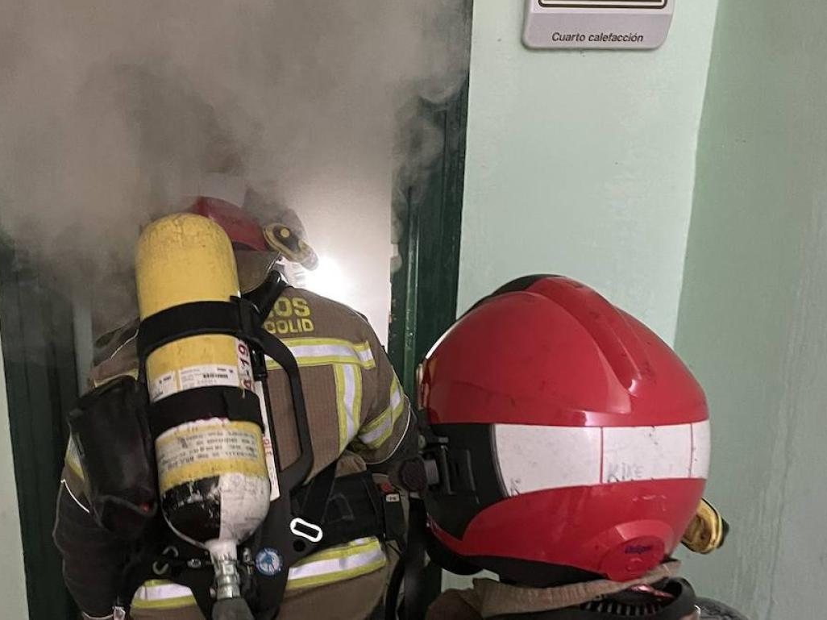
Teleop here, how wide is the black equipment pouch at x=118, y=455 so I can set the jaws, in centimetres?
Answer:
10.9
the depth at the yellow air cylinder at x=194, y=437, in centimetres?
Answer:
162.1
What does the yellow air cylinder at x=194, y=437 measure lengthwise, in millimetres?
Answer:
565
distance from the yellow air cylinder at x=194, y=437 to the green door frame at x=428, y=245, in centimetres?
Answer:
86.9
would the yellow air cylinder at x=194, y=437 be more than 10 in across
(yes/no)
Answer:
No
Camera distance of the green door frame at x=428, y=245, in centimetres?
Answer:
233.3
